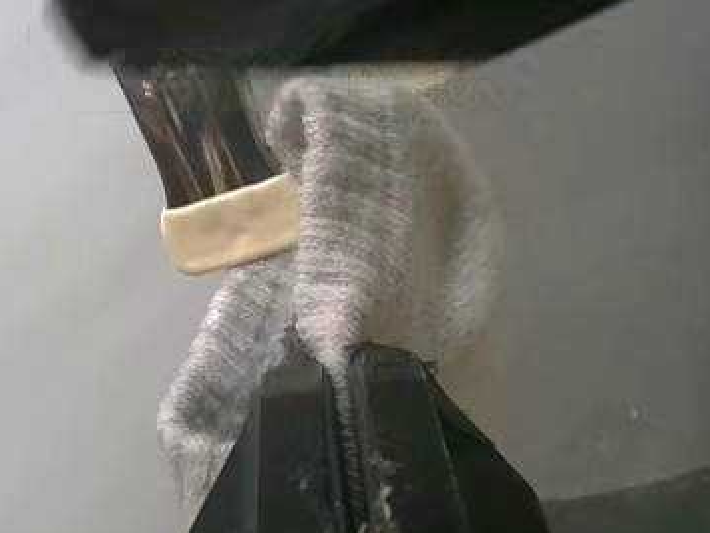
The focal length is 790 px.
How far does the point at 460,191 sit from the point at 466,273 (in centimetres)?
1.3

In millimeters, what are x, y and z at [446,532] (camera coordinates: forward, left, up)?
(65, -8, -22)

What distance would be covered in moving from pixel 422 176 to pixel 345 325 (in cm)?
2.8

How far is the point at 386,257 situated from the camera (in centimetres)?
11.0

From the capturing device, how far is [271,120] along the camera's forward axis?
0.385 ft

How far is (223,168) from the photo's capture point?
0.125 metres

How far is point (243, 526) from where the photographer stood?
0.069 metres

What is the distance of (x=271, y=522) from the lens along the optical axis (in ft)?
0.221

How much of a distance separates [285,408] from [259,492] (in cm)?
1.6

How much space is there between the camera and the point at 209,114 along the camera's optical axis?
4.72 inches

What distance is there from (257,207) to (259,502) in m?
0.059

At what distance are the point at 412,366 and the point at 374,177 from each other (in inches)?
1.29

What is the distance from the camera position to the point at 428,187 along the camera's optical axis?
0.390ft

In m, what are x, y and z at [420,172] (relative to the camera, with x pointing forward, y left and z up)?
(0.118, -0.010, 0.014)

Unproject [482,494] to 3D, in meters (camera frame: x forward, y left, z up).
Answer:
(0.073, -0.012, -0.021)

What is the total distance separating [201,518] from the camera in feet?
0.240

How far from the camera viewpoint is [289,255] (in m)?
0.118
